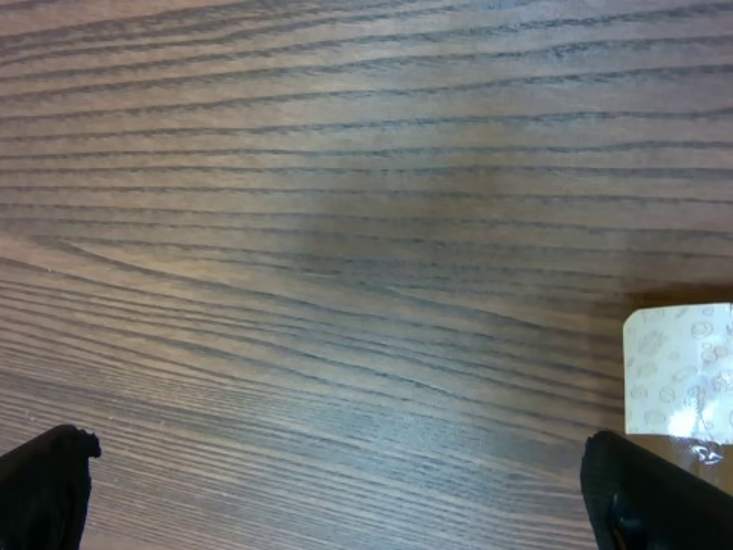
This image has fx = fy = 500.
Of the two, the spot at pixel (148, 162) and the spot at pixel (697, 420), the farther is the spot at pixel (148, 162).
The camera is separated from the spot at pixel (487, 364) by 18.9 cm.
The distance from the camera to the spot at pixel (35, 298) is 21.8 cm.
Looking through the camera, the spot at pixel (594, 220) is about 16.6 cm away.
